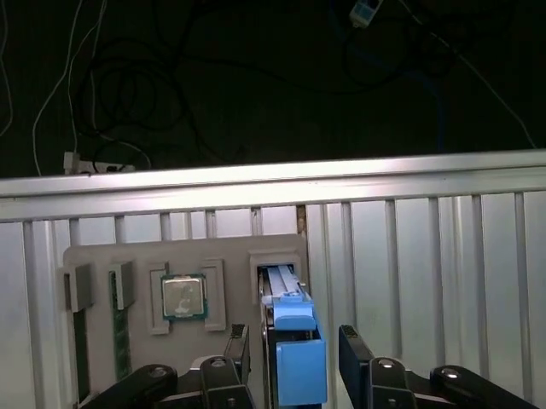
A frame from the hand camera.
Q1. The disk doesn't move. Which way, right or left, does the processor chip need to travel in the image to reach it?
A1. Right

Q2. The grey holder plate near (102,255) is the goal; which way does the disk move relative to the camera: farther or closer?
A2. Farther

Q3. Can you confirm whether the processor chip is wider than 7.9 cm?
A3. No

